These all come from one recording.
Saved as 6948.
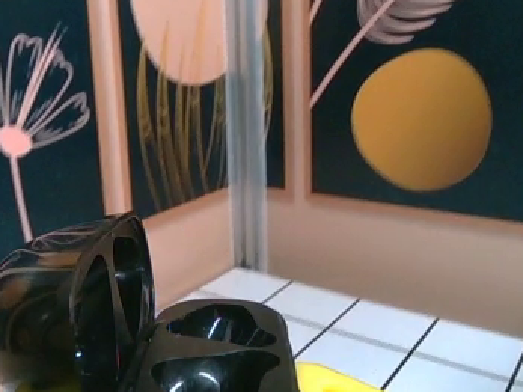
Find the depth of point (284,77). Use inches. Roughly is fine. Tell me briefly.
34 in from the camera.

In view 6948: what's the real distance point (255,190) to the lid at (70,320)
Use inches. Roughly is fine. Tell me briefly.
34 in or so.

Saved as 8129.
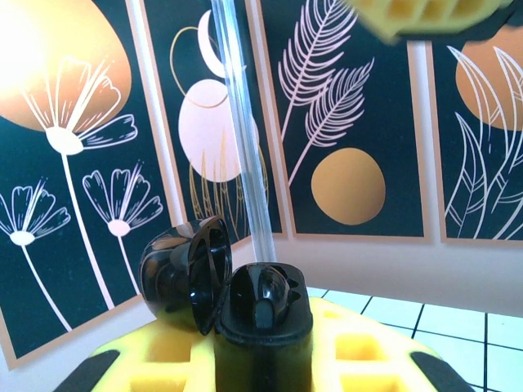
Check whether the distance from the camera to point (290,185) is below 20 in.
No.

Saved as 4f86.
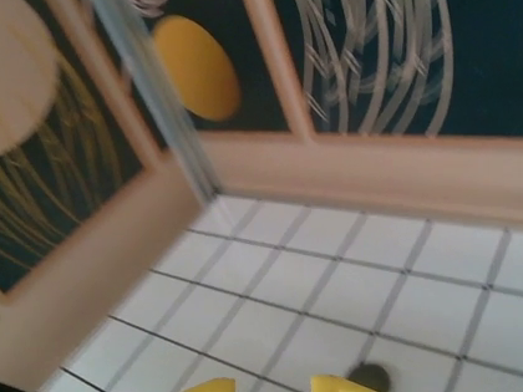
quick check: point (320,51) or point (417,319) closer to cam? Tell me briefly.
Point (417,319) is nearer.

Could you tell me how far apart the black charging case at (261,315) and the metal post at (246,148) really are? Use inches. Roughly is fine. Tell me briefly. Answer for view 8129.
32 in

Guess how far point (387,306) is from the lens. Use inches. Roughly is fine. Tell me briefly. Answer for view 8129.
Maybe 25 in.

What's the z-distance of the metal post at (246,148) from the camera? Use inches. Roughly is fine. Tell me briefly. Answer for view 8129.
It's 34 in away.

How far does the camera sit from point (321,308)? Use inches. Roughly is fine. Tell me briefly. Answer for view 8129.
Around 3 in.

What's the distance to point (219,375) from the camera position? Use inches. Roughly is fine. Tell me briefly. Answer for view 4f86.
I'd say 23 in.

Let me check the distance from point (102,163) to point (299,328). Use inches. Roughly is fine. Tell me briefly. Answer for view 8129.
Roughly 23 in.

